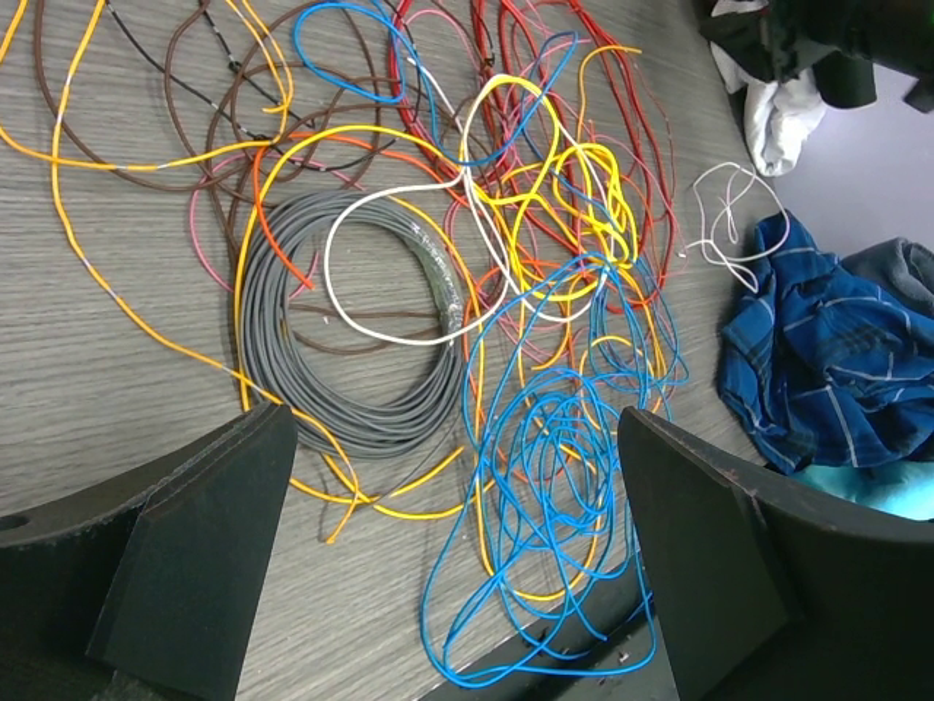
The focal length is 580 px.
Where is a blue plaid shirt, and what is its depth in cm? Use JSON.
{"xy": [825, 364], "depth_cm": 48.7}
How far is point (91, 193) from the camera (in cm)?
20.1
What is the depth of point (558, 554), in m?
0.273
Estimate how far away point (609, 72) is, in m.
0.447
